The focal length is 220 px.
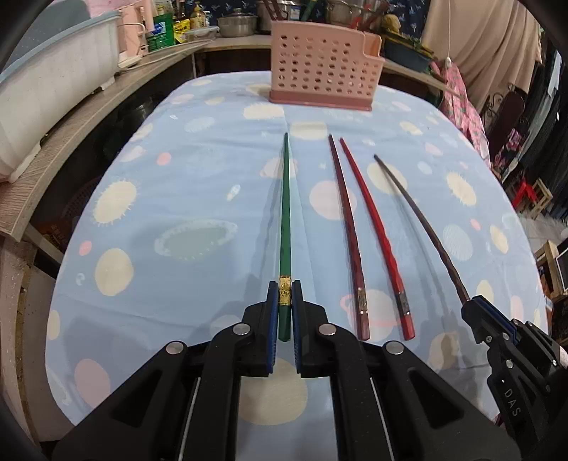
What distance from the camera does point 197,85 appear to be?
1.227 feet

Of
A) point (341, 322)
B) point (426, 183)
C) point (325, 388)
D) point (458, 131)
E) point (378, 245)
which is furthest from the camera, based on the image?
point (458, 131)

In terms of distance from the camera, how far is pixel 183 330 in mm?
133

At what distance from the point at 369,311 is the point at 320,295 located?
0.133 ft

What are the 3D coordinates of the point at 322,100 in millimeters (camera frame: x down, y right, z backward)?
(-215, 63, -313)

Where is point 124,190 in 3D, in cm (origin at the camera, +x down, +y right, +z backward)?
(-4.5, -18.6, -20.0)

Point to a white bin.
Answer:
(53,88)

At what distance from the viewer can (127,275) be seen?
0.15 meters

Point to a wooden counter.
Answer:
(82, 124)

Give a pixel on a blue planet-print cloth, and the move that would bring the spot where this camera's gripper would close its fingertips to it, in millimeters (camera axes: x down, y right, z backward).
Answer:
(177,198), offset (-66, -106, -66)

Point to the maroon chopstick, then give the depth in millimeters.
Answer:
[349,227], 186 millimeters

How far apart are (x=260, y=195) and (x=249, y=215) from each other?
0.02 meters

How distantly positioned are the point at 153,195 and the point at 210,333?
0.15 metres

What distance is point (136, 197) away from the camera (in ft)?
0.64

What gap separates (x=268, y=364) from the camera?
0.06m

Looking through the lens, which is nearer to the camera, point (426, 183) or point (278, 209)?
point (278, 209)

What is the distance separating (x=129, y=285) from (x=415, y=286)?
9.55 inches

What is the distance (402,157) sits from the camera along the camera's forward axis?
0.835 ft

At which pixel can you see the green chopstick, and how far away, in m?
[284,220], 0.176 m

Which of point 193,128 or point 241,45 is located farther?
point 241,45

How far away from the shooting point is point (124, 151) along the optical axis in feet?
0.79

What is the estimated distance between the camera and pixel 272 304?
3.74 inches
